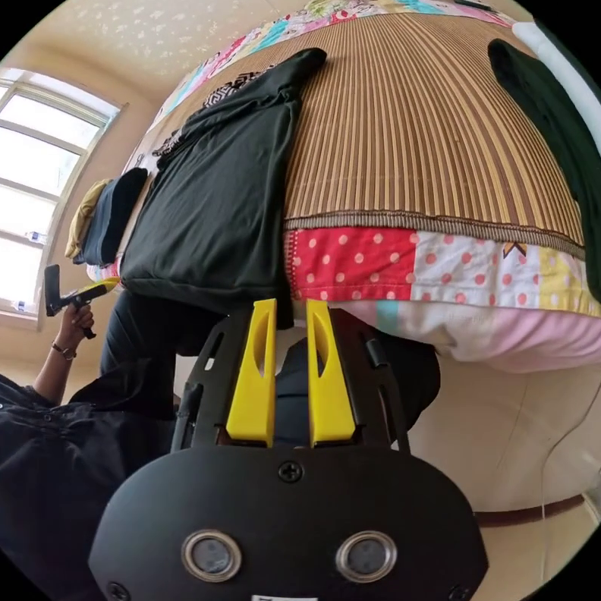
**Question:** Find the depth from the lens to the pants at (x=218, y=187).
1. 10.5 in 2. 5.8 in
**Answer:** 1. 10.5 in

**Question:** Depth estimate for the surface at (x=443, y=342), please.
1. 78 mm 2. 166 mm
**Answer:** 2. 166 mm

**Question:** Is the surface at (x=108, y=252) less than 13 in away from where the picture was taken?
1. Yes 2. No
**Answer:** 2. No

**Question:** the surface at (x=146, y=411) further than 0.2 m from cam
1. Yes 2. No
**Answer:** 1. Yes

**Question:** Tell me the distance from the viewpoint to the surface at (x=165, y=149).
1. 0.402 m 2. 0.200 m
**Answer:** 1. 0.402 m

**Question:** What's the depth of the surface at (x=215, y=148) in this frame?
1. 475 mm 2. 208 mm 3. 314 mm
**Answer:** 3. 314 mm

